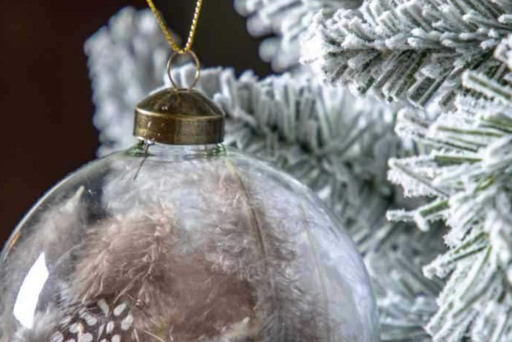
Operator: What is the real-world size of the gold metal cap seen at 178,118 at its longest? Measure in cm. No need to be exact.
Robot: Roughly 2 cm.
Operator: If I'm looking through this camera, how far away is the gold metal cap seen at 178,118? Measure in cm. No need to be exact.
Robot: Roughly 27 cm.
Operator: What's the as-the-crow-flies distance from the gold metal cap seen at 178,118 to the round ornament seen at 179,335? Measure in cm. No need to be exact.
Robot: Roughly 5 cm.
